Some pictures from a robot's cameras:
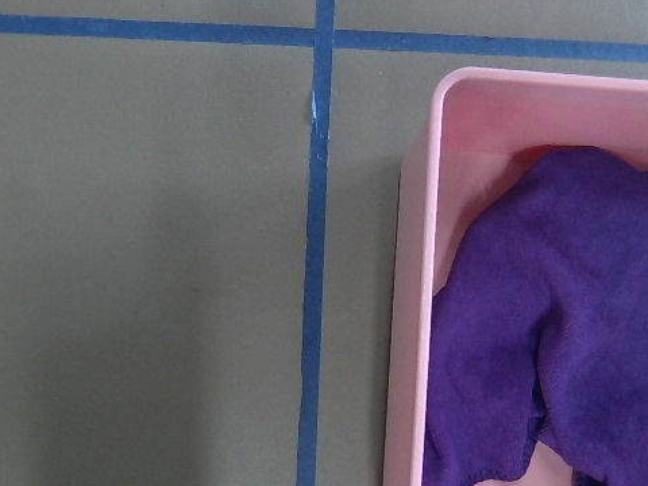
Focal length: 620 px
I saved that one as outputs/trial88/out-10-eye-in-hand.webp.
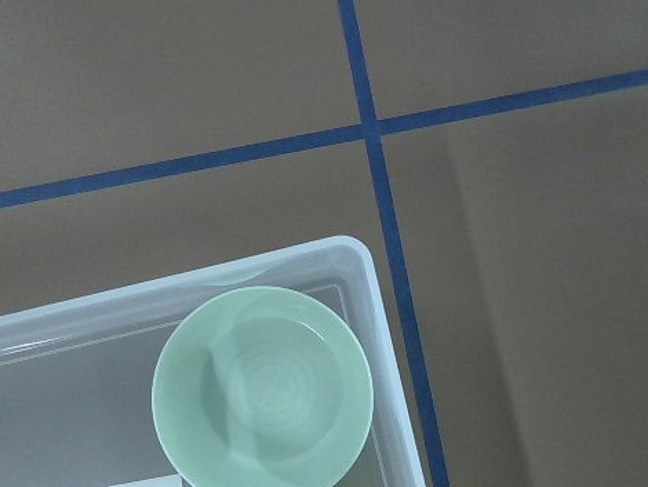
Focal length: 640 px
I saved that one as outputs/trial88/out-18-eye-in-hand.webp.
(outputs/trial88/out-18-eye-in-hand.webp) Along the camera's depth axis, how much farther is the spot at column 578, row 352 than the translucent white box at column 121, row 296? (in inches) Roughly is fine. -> Looks like 3 in.
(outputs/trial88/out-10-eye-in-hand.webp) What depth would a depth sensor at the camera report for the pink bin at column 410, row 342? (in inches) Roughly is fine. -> 10 in, roughly.
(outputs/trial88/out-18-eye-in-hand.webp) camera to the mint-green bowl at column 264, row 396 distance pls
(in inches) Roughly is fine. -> I'd estimate 15 in.
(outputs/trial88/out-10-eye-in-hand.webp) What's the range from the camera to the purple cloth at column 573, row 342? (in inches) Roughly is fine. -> Looks like 12 in.
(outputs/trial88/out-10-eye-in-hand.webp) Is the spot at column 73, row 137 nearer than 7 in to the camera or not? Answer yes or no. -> no
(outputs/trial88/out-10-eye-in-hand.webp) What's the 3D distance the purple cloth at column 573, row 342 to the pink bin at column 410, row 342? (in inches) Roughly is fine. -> Best guess: 4 in.
